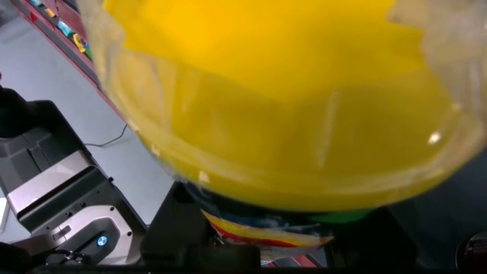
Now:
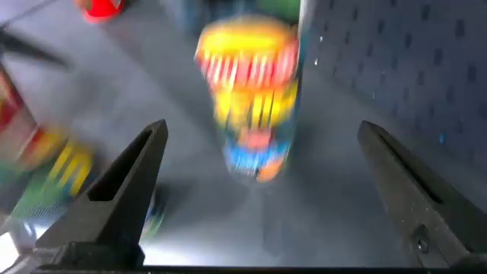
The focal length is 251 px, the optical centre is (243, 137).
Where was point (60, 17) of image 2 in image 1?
out of view
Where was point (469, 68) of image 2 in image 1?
out of view
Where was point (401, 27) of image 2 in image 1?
out of view
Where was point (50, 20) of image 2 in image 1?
out of view
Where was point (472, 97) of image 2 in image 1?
out of view
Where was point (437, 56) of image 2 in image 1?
out of view
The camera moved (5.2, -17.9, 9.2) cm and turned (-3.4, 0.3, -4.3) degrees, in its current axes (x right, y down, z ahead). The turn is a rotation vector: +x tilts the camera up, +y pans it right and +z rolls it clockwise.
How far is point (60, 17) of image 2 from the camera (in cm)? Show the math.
In image 1: out of view, so can't triangulate
Estimated depth ≈ 39.6 cm
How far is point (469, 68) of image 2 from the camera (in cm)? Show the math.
In image 1: out of view, so can't triangulate
Estimated depth ≈ 18.7 cm
